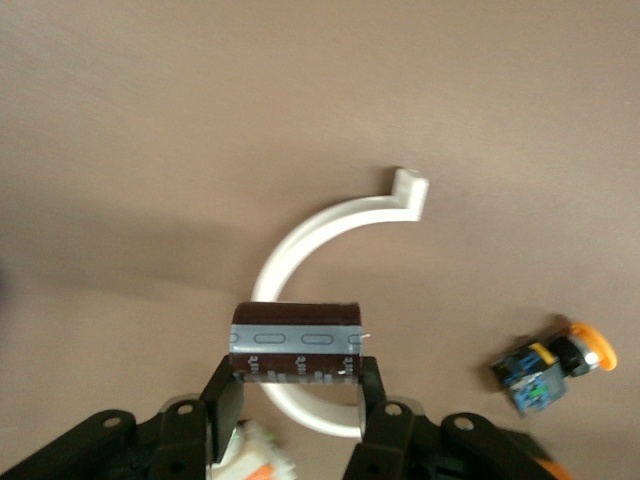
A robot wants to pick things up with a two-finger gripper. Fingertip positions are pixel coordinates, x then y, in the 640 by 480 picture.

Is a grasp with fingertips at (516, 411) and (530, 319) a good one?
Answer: Yes

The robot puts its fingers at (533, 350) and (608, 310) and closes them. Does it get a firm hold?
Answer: No

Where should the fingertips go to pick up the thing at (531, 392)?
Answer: [[490, 397], [578, 310]]

